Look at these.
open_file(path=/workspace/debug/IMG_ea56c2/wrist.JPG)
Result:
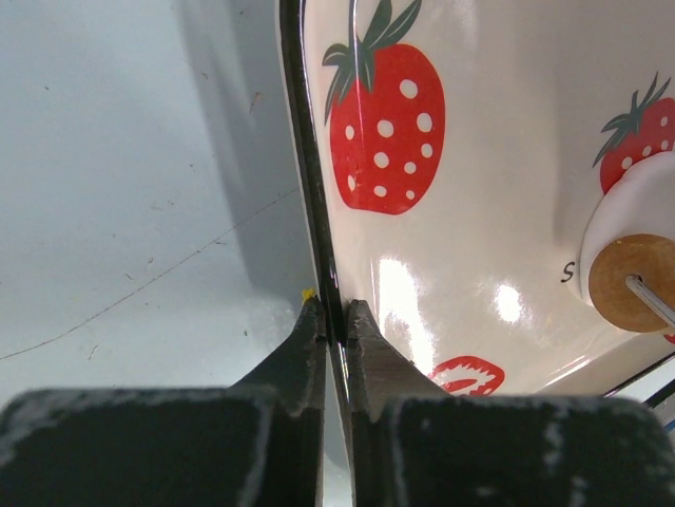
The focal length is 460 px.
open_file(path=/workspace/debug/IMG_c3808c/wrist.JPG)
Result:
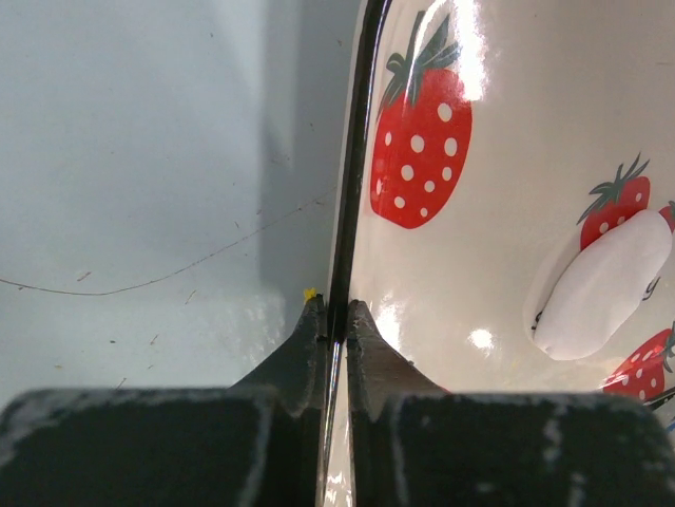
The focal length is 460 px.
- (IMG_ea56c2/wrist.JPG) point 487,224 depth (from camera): 6.5 inches
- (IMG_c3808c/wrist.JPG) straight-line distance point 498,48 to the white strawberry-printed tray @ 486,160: 1.4 inches
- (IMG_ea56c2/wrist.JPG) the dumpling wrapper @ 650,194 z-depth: 7.5 inches
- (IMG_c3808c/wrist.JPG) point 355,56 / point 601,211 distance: 5.4 inches
